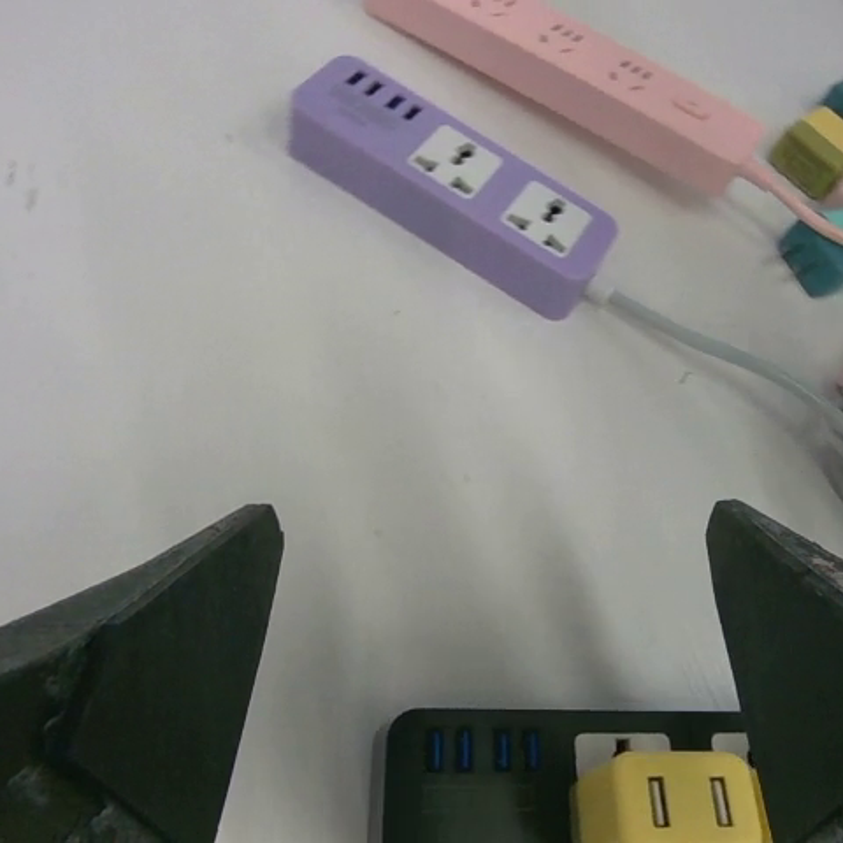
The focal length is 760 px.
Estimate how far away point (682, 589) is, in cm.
31.2
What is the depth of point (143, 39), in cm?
36.8
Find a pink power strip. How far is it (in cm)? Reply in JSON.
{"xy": [587, 78], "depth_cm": 38.4}
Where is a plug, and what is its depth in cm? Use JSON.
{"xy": [659, 798], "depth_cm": 19.8}
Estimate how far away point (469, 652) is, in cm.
27.7
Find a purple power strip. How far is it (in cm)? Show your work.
Position in the image: (520, 229)
Edges: (297, 88), (592, 275)
Span in the image = sqrt((592 - 297)^2 + (275 - 88)^2) = 349 px
Real span ≈ 15.7 cm
Depth = focal length * real span / span in the image = 760 * 15.7 / 349 = 34.2 cm
